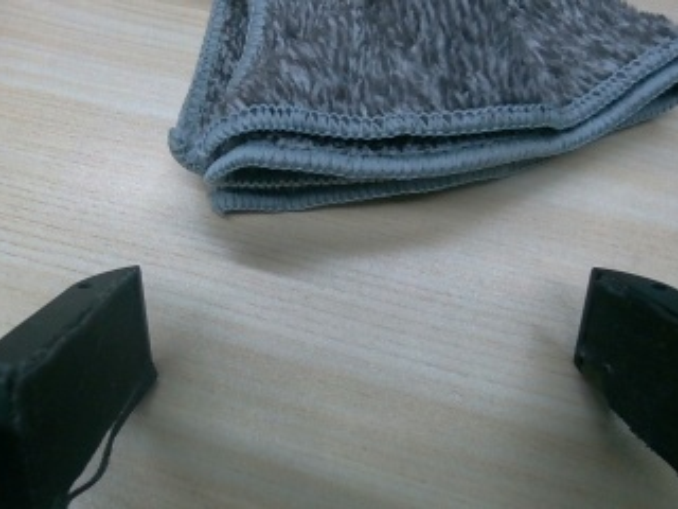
Query: How far into the scene is the grey cloth at (x=445, y=96), counting from the camera?
1) 17.2 centimeters
2) 5.7 centimeters
3) 9.9 centimeters
4) 29.9 centimeters
Result: 3
Query: Can you estimate how far the grey cloth at (x=445, y=96) is from pixel (x=121, y=73)?
1) 21.0 centimeters
2) 44.2 centimeters
3) 9.9 centimeters
4) 4.7 centimeters
Result: 3
Query: Seen from the camera, which is farther off, pixel (x=255, y=149) or pixel (x=121, y=73)?
1) pixel (x=121, y=73)
2) pixel (x=255, y=149)
Result: 1
Query: Does pixel (x=138, y=172) or pixel (x=128, y=312) sit farther from the camera?
1) pixel (x=128, y=312)
2) pixel (x=138, y=172)
Result: 2
Query: When you look at this photo, can you tell me which of the two, pixel (x=462, y=96) or pixel (x=85, y=317), is positioned farther away from the camera that took it?
1) pixel (x=462, y=96)
2) pixel (x=85, y=317)
Result: 1
